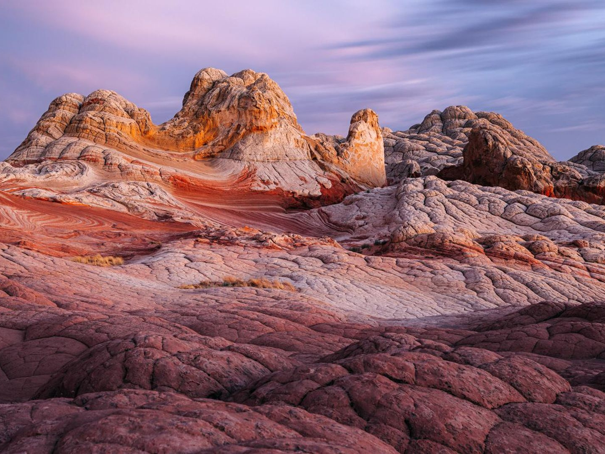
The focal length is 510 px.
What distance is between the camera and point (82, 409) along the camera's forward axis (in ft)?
14.9

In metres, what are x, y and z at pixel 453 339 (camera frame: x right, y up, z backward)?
(2.93, -2.19, -10.28)

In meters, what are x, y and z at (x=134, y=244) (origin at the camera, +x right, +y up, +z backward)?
(-8.74, -0.91, -26.09)

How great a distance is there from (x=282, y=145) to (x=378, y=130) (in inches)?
584

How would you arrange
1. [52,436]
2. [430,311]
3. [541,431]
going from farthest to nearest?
1. [430,311]
2. [541,431]
3. [52,436]

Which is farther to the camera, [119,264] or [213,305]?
[119,264]

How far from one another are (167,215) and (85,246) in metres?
10.0

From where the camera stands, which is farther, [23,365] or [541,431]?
[23,365]

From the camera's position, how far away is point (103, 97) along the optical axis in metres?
46.8

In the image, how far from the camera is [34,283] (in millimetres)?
12969

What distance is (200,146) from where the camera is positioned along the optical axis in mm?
49806

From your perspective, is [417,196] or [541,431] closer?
[541,431]

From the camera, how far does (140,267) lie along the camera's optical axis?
2004 cm

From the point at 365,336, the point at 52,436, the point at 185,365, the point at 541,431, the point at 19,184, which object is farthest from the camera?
the point at 19,184

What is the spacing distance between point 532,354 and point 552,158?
77894mm

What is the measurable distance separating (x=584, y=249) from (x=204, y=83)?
3956cm

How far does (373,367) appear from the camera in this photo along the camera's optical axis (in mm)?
5949

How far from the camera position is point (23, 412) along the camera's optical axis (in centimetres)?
440

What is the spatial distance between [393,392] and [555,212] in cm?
3537

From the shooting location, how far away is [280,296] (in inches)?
620

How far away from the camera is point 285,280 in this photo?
67.4ft

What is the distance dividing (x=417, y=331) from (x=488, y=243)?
60.7ft

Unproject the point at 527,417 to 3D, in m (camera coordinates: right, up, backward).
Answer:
(2.22, -1.88, -5.24)
